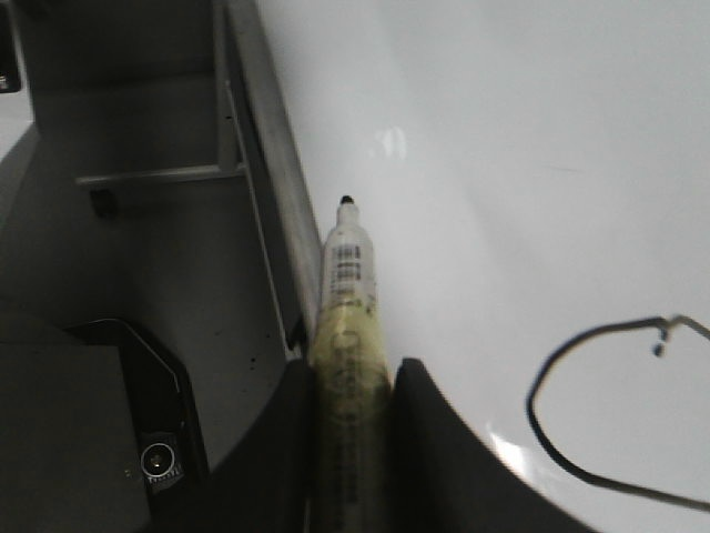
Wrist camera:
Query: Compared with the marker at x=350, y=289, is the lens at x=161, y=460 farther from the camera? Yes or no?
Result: yes
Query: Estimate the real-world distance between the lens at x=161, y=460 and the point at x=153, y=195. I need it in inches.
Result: around 21.2 in
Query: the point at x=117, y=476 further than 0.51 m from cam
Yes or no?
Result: yes
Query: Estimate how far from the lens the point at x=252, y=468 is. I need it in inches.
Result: around 2.9 in
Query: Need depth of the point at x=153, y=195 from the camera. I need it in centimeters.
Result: around 115.6 cm
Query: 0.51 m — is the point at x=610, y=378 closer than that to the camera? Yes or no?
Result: yes
